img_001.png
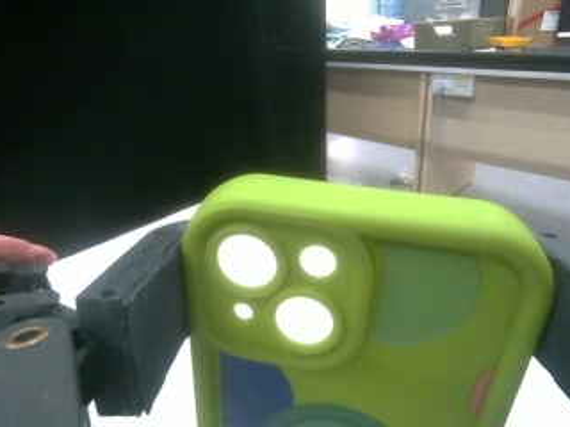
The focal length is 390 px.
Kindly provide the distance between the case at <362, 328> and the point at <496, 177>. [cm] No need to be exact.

241 cm

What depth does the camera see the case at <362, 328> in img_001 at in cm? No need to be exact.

8 cm

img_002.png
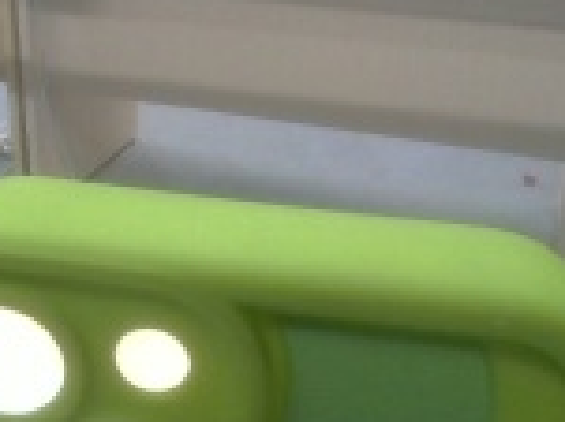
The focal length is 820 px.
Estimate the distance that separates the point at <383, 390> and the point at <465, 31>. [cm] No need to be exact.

151 cm

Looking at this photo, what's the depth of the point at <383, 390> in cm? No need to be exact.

8 cm

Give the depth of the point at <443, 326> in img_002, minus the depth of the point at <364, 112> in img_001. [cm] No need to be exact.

-176 cm

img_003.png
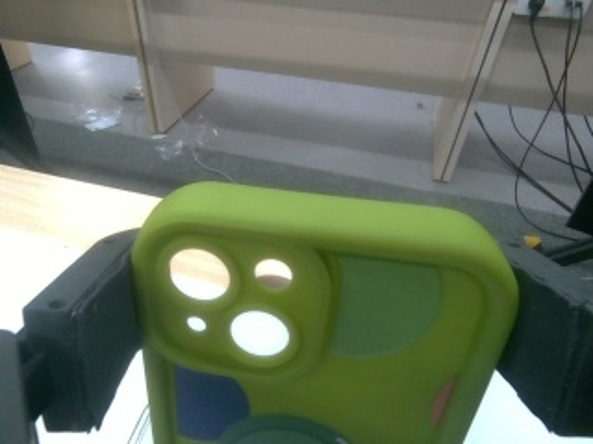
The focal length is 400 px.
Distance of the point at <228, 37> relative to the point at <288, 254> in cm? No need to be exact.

151 cm

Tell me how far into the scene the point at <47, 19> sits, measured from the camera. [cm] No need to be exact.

147 cm

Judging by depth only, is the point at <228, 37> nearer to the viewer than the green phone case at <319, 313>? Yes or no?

no

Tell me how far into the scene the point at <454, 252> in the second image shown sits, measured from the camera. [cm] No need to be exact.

8 cm

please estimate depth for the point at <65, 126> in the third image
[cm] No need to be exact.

170 cm

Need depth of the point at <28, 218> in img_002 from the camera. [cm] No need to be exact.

8 cm

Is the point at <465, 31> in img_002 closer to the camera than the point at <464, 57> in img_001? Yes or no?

no

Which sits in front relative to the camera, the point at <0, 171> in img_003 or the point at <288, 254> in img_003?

the point at <288, 254> in img_003

